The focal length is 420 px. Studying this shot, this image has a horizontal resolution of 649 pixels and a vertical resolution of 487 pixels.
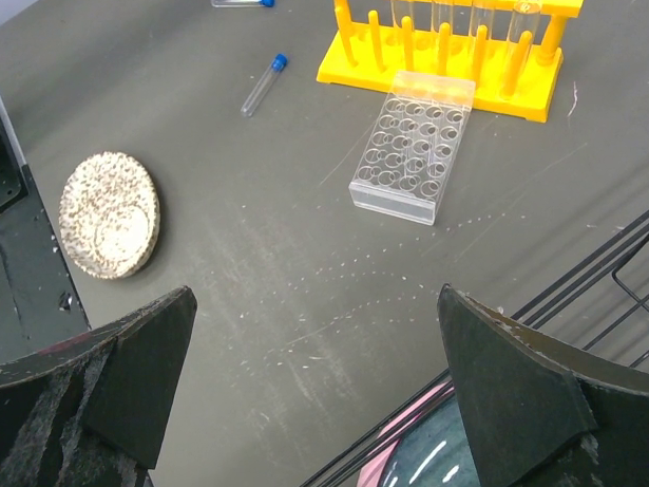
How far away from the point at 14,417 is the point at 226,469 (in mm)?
310

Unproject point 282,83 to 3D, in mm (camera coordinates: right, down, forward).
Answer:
(-48, -181, 467)

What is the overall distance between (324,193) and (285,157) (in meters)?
0.063

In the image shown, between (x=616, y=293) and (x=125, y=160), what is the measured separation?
0.494m

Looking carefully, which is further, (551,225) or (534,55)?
(534,55)

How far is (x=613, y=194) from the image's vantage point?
1.125 feet

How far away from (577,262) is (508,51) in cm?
18.6

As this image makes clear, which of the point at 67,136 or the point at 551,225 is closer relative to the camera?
the point at 551,225

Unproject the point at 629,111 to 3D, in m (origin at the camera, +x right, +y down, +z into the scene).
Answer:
(0.275, -0.119, 0.367)

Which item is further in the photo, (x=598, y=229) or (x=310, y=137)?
(x=310, y=137)

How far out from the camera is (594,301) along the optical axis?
0.316 metres

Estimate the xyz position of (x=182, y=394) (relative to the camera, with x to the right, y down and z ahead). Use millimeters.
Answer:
(-125, 132, 361)

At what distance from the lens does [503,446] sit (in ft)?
0.320

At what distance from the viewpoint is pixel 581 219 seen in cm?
34.1

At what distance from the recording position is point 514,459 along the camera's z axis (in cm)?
9.2

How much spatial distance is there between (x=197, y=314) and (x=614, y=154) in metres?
0.399

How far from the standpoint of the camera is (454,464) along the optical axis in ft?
0.787

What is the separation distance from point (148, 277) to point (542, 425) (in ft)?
1.308

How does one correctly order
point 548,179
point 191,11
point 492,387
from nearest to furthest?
point 492,387 < point 548,179 < point 191,11

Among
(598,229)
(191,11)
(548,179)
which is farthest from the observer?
(191,11)

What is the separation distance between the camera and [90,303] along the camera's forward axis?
0.416 metres

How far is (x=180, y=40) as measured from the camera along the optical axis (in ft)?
1.750

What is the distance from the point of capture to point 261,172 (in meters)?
0.429
